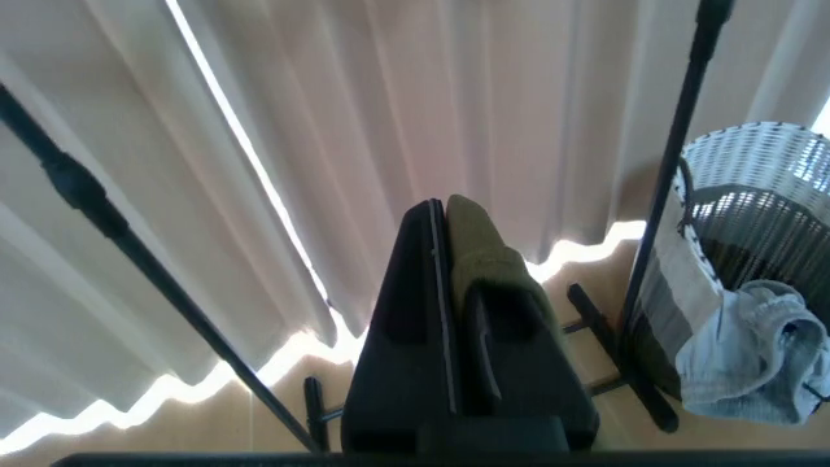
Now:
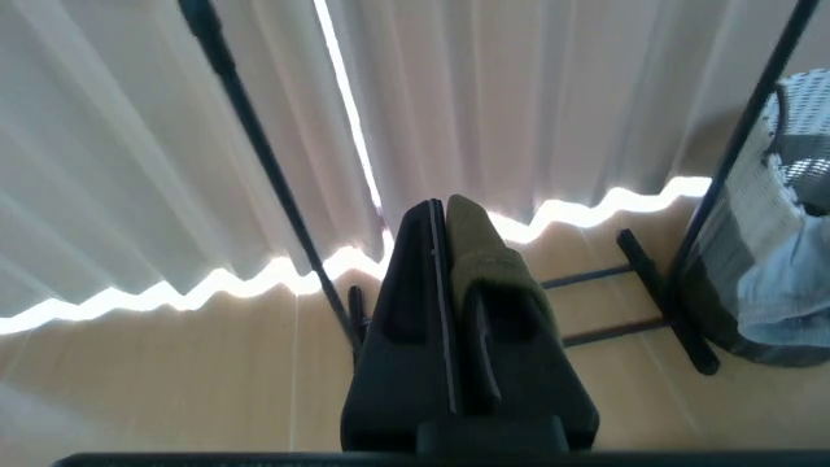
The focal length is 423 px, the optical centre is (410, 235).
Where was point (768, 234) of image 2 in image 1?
[696, 303]
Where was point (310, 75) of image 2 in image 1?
[230, 187]
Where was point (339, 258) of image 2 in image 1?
[290, 348]
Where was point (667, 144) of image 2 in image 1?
[598, 203]
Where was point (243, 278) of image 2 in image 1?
[190, 382]
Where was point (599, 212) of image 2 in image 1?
[547, 267]
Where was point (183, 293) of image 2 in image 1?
[124, 410]
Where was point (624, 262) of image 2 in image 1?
[577, 318]
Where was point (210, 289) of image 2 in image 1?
[157, 400]
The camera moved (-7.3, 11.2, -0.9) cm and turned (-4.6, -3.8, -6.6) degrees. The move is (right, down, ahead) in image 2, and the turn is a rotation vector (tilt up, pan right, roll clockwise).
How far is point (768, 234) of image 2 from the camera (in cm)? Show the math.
In image 1: (696, 303)
Lens distortion: small
With the camera's turn undone = (696, 303) rotated by (4.6, 3.8, 6.6) degrees = (726, 306)
Disparity in y = 306 - 234 = 72 px
Pixels from centre = 306 - 235 = 71 px
Depth = (focal length · move down - pixels from centre · move ahead) / disparity = (423 · 11.2 - 71 · (-0.9)) / 72 = (4737.6 - (-63.9)) / 72 = 4801.5 / 72 = 66.7 cm
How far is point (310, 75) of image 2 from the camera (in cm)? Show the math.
In image 1: (230, 187)
Lens distortion: small
With the camera's turn undone = (230, 187) rotated by (4.6, 3.8, 6.6) degrees = (268, 135)
Disparity in y = 135 - 75 = 60 px
Pixels from centre = 135 - 235 = -100 px
Depth = (focal length · move down - pixels from centre · move ahead) / disparity = (423 · 11.2 - (-100) · (-0.9)) / 60 = (4737.6 - 90) / 60 = 4647.6 / 60 = 77.5 cm
